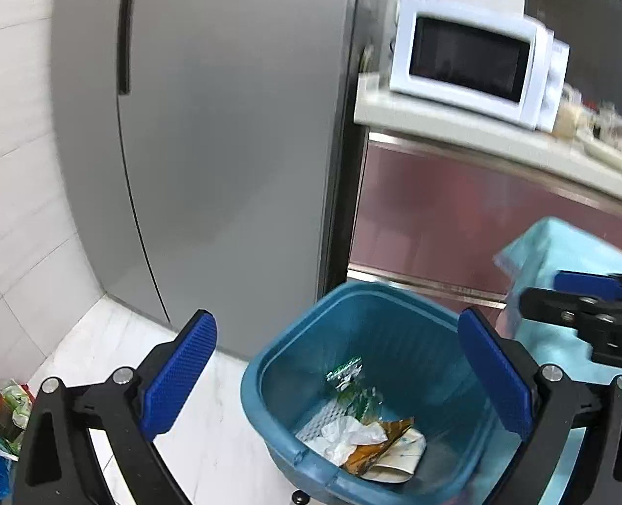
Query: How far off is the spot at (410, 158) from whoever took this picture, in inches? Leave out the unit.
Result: 19.7
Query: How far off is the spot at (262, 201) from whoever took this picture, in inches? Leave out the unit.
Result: 22.3
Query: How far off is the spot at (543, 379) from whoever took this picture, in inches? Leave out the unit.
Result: 2.4
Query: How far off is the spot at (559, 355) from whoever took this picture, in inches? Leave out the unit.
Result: 6.5
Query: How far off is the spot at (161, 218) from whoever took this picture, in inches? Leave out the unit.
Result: 26.5
